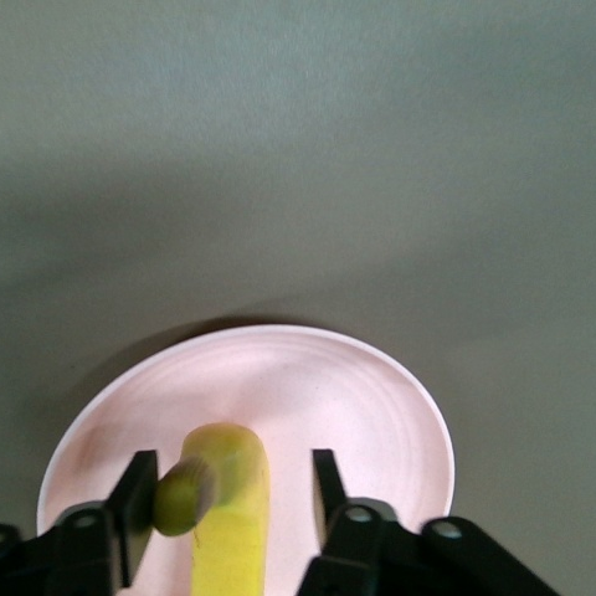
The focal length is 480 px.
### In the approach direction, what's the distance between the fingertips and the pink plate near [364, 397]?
64 mm

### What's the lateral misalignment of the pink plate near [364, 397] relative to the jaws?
Right 58 mm

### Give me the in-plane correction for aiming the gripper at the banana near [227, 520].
Left 3 mm, down 19 mm

